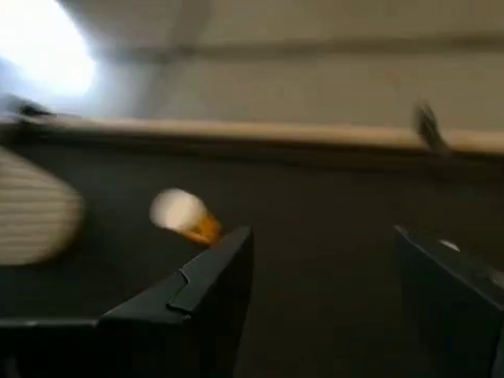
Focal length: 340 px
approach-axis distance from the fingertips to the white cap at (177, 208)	0.24 metres.
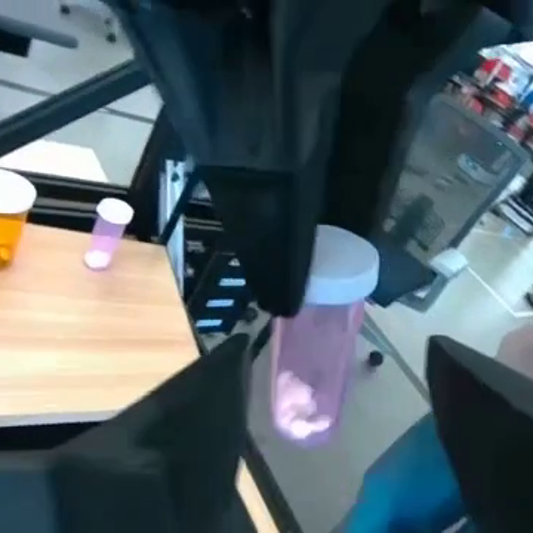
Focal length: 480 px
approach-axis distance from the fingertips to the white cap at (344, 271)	0.01 metres.
